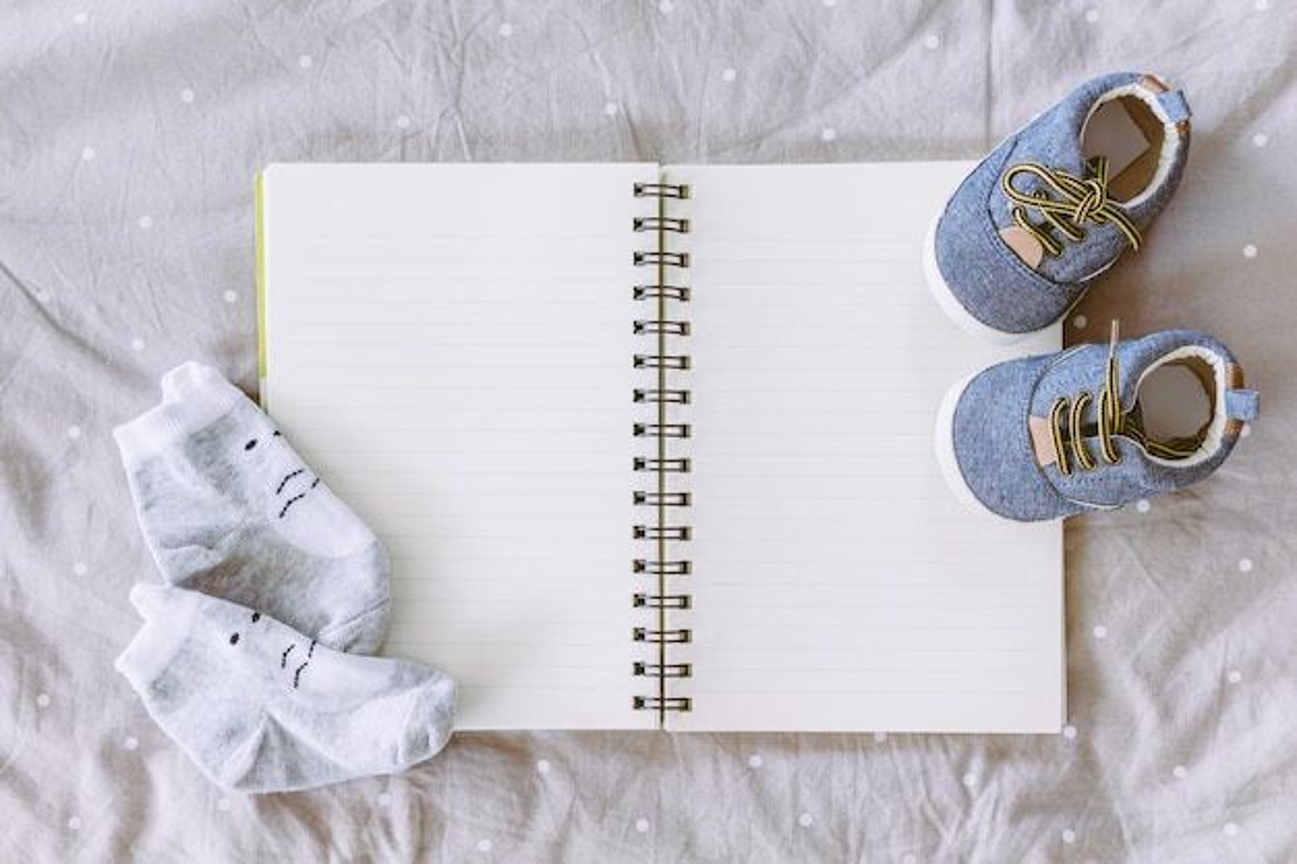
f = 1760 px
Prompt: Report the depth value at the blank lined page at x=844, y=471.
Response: about 67 centimeters

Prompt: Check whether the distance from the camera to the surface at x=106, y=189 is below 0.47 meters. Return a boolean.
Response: false

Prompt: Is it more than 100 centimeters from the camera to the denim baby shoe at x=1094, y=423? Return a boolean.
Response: false

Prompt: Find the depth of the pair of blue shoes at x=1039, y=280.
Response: about 62 centimeters

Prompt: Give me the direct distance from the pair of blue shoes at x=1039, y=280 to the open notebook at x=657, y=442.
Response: about 15 centimeters

